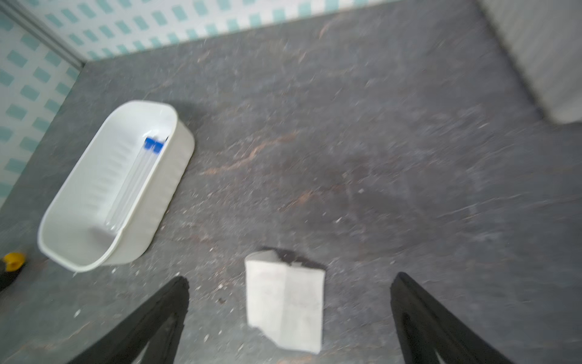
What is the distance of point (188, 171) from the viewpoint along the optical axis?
0.359m

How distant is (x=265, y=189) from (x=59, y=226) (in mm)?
315

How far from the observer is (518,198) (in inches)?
9.16

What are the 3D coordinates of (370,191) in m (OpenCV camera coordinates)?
(0.113, 0.019, 0.274)

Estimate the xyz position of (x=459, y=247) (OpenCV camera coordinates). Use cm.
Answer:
(19.5, 7.5, 22.9)

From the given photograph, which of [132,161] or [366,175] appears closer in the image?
[366,175]

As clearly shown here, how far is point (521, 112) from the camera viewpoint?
26.5 centimetres

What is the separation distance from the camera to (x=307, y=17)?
0.441m

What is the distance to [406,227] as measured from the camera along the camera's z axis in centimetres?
24.8

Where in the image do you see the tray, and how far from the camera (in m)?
[164,189], 0.319 m

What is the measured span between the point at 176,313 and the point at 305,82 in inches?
14.47

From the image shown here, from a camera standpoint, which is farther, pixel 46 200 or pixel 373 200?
pixel 46 200

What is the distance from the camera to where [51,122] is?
532mm

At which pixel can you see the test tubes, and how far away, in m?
(135, 180), 0.375 m

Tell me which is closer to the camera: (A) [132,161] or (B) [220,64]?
(A) [132,161]

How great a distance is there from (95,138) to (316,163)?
0.379m

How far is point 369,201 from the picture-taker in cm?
26.9

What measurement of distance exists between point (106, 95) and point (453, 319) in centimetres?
72.5

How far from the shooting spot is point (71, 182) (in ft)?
1.071

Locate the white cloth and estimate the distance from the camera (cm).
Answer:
[285,306], 24.7 cm
